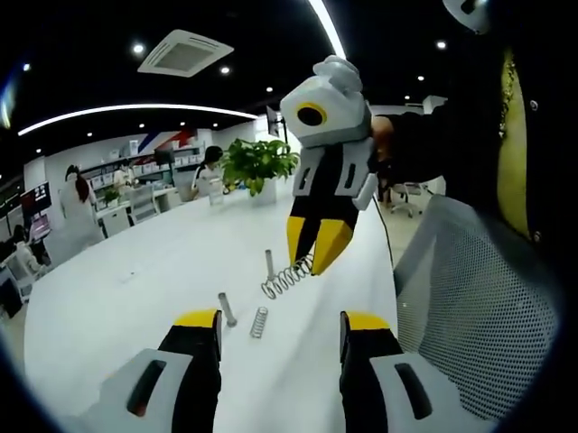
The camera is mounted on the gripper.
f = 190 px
> How far is the spot at 145,139 from me, looking through this camera, in centimetres? Reply in plain English.
By my estimate, the spot at 145,139 is 426.9 cm from the camera.
> The spot at 180,178 — depth, in centimetres? Reply in plain English.
The photo places the spot at 180,178 at a depth of 262.8 cm.
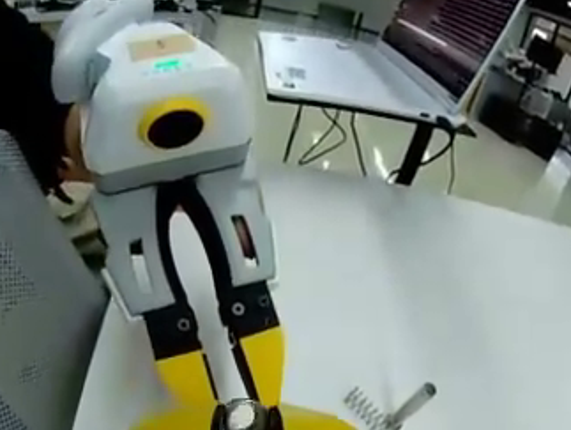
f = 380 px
> How far is the spot at 340,404 from me, looking through this camera, in centimetres? Reply in plain English.
By my estimate, the spot at 340,404 is 26.4 cm from the camera.
> The spot at 161,46 — depth, in centimetres? Reply in plain English.
The photo places the spot at 161,46 at a depth of 12.9 cm.
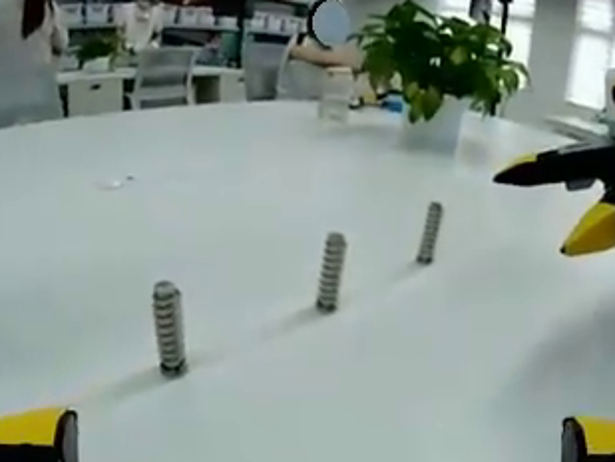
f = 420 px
> How far is the spot at 66,4 from me, looking through this camera, in centimetres? Reply in plain English.
By my estimate, the spot at 66,4 is 407.7 cm from the camera.
> The spot at 520,393 — depth, in centimetres? Reply in plain English.
The photo places the spot at 520,393 at a depth of 22.8 cm.
